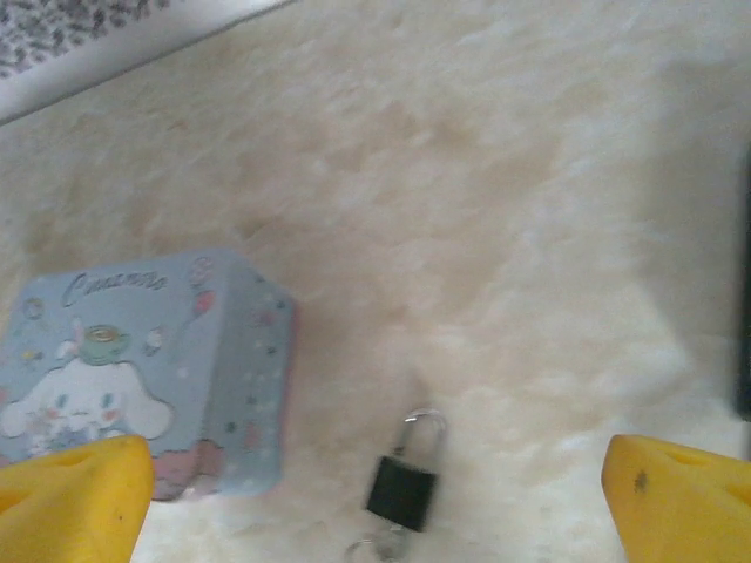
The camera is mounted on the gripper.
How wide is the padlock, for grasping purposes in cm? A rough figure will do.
3 cm.
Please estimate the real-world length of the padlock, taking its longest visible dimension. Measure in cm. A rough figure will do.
6 cm.
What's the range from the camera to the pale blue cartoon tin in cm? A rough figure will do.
24 cm.
